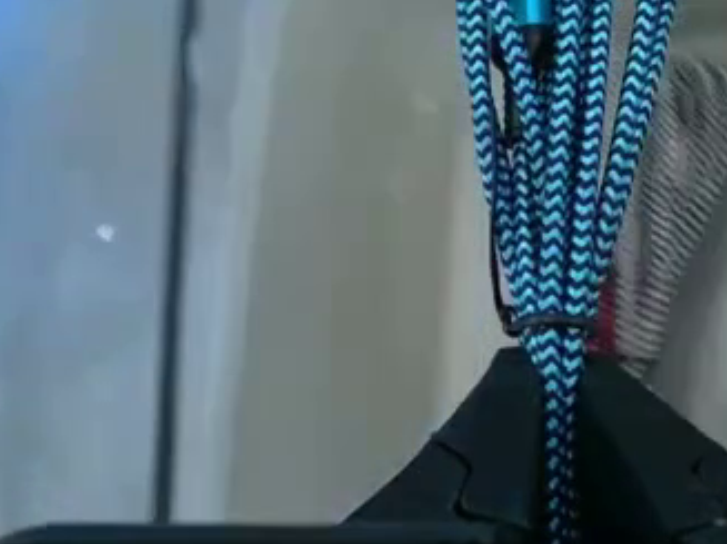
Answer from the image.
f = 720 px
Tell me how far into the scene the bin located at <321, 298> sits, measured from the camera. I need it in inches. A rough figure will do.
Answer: about 8 inches
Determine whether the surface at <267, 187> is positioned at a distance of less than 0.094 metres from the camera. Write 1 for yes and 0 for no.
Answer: 0
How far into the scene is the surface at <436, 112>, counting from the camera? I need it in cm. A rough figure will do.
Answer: about 22 centimetres
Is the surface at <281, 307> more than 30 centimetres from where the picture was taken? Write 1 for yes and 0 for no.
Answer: 0
